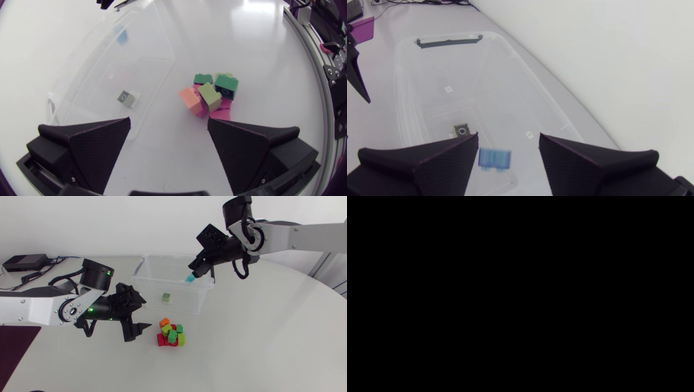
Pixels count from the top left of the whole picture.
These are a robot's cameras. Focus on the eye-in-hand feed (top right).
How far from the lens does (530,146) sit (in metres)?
0.358

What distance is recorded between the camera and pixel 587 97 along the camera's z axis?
21.08 inches

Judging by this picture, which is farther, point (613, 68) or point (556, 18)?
point (556, 18)

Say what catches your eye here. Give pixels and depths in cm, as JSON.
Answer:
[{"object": "container", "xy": [449, 42], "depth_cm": 23.8}]

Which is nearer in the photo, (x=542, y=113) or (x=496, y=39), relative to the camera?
(x=542, y=113)

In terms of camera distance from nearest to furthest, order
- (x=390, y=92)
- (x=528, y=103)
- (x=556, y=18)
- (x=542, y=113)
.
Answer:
(x=542, y=113)
(x=528, y=103)
(x=390, y=92)
(x=556, y=18)

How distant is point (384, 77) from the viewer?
30.3cm

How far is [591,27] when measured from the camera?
437 mm

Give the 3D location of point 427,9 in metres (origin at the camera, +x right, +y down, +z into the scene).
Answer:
(-0.465, -0.453, 0.604)

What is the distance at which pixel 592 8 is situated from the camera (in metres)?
0.408

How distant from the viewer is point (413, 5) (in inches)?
23.44

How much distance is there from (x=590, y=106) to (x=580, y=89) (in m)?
0.071

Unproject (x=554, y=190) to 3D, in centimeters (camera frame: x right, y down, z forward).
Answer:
(2.3, 5.9, 8.7)

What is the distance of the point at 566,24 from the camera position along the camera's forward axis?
0.493 metres

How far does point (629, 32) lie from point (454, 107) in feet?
1.738

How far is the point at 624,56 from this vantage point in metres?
0.398

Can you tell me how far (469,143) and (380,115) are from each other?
315 millimetres

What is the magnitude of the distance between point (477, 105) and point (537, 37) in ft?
1.256
